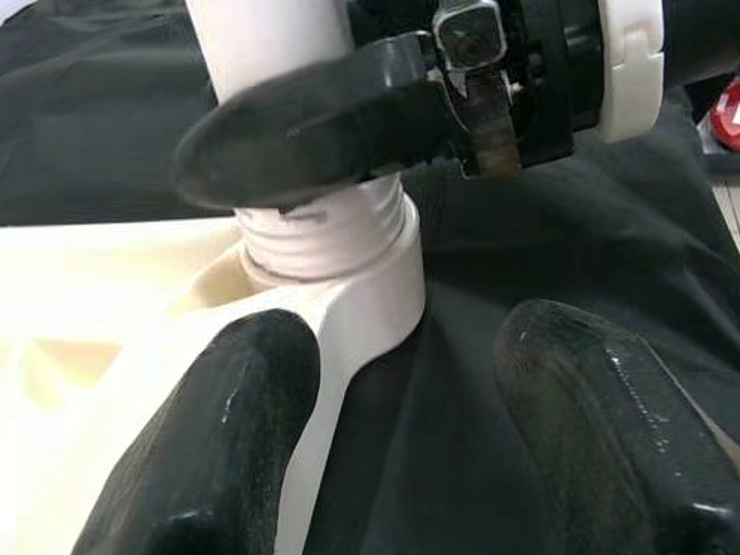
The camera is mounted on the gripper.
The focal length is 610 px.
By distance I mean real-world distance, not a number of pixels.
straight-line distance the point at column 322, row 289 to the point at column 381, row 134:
6.9 centimetres
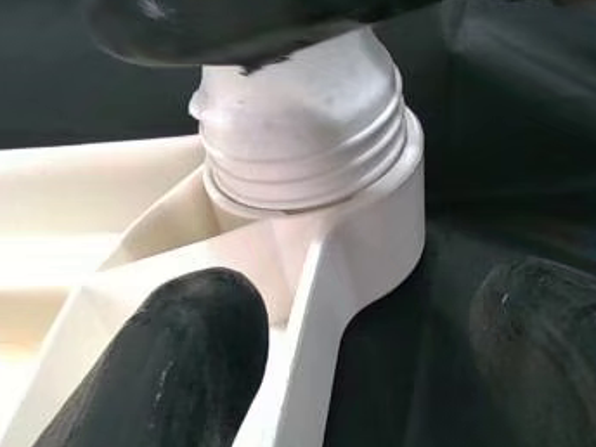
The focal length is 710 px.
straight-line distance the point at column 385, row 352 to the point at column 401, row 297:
2.0 centimetres
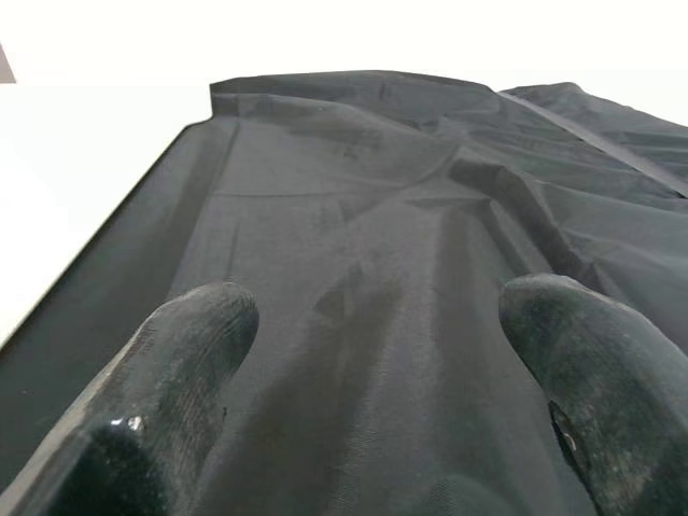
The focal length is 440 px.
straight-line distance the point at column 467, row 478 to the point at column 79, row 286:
20.1 centimetres
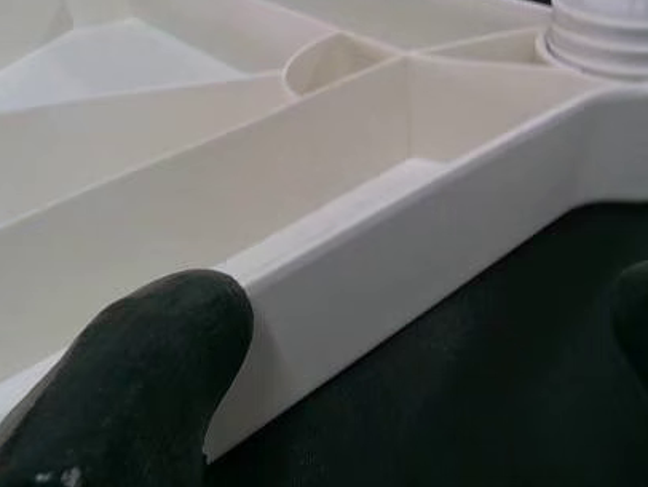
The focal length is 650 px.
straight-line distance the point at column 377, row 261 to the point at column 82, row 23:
28.1 centimetres
